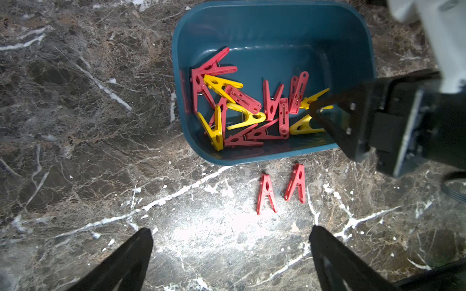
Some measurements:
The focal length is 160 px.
In the plane normal to the approach direction, the tool must move to align with the red plastic clothespin located at column 298, row 83 by 0.099 metres to the right and 0.052 metres up.
The axial distance from the jaws to the red plastic clothespin located at column 298, row 83 is 0.178 metres.
Aiming the tool tip at the yellow clothespin located at column 251, row 119 without moving forward requires 0.032 metres to the right and 0.010 metres up.
Only counting the approach direction, the yellow clothespin located at column 251, row 119 is forward of the fingertip plane by 0.153 metres.
